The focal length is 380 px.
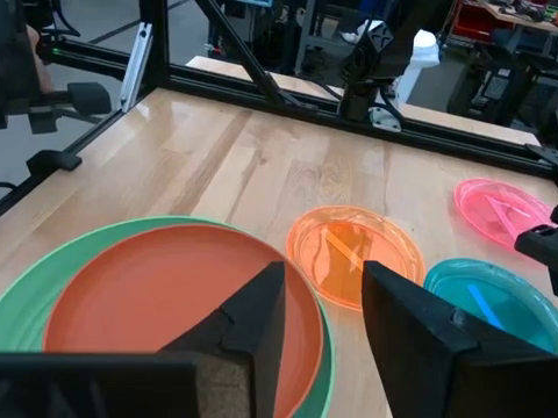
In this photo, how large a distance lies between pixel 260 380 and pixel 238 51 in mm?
622

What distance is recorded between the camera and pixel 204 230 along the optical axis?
0.349m

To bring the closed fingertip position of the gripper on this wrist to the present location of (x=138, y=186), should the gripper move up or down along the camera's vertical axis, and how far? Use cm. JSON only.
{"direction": "up", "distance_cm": 4.7}

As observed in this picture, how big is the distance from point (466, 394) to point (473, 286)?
0.413 meters

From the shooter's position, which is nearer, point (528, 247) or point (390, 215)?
point (528, 247)

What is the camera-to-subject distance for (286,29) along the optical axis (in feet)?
9.285

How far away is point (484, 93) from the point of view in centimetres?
260.4

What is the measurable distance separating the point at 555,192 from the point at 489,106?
2388 millimetres

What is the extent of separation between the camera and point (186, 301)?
12.44 inches

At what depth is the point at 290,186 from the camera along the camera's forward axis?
0.518 m

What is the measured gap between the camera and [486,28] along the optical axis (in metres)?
3.442

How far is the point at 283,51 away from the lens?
2885 millimetres

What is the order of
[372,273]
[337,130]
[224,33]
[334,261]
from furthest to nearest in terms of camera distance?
[337,130]
[224,33]
[334,261]
[372,273]

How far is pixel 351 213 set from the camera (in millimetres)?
489

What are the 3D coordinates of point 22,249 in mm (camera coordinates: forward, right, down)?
(376, -255, 40)

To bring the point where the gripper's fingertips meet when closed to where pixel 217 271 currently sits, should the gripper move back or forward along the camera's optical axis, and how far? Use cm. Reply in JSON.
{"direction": "forward", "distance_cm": 22.5}

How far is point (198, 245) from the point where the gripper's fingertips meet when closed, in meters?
0.249

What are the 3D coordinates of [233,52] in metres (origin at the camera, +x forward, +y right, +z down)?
(0.618, -0.075, -0.256)

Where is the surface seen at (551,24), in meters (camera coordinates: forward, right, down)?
(2.440, 1.801, -1.218)

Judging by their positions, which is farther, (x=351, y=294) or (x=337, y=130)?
(x=337, y=130)

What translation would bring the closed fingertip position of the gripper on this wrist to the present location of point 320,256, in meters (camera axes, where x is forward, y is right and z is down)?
(0.315, 0.034, 0.034)

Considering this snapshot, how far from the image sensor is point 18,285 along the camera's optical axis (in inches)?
11.40

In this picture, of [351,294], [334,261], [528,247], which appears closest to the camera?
[528,247]

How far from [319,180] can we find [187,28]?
119.59 inches

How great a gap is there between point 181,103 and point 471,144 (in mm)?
521

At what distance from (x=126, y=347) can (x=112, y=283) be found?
0.053m
